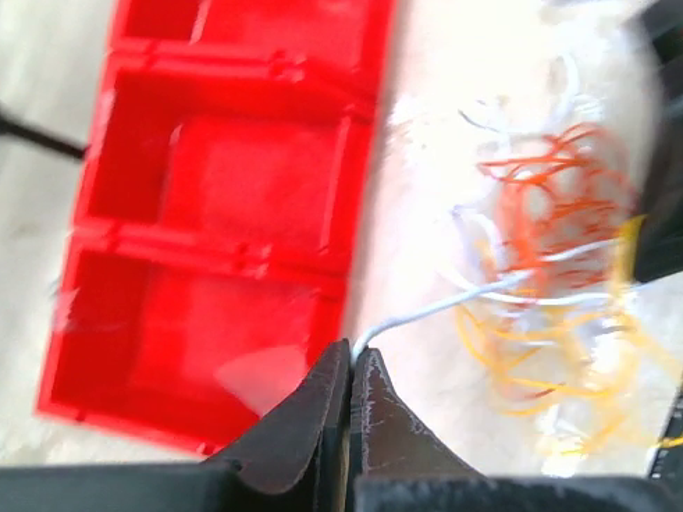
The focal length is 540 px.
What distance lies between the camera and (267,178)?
41.8 cm

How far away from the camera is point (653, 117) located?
13.87 inches

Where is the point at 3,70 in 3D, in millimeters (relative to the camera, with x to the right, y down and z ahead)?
(-295, -163, 496)

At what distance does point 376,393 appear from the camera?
101 millimetres

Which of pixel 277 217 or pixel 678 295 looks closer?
pixel 678 295

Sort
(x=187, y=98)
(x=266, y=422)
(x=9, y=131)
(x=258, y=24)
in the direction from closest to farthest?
(x=266, y=422), (x=9, y=131), (x=187, y=98), (x=258, y=24)

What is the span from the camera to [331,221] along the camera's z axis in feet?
1.165

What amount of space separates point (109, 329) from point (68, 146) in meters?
0.129

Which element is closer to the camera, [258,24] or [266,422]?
[266,422]

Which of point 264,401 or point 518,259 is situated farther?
point 264,401

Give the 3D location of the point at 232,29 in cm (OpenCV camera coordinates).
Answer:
(-8.6, -18.0, 43.9)

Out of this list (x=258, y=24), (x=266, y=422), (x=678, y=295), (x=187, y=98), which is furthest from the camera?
(x=258, y=24)

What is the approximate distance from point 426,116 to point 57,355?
29.6 cm

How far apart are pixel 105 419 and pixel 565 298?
0.306 m

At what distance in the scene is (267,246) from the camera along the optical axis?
328mm

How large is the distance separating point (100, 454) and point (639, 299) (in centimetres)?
41.4

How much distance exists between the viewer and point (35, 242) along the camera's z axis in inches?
18.46

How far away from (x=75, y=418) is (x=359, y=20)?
0.316m

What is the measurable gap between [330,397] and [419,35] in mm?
360

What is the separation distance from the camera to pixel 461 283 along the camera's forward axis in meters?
0.374

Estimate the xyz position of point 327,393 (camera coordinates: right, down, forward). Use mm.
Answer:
(-3, 26, 102)

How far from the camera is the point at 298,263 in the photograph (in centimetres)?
33.9

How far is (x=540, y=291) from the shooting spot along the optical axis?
1.179 ft
